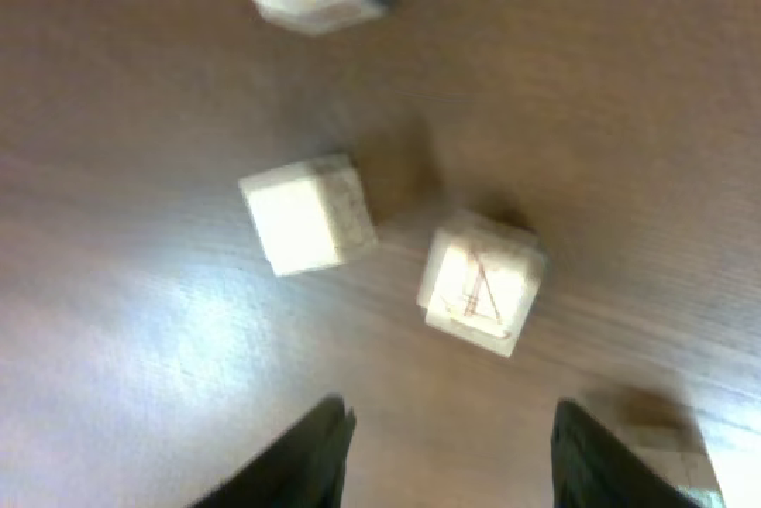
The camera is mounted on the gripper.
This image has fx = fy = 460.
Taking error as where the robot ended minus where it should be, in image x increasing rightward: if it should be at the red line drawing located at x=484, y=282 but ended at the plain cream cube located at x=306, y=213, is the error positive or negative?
Negative
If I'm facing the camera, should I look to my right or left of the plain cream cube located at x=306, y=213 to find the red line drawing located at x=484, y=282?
Left
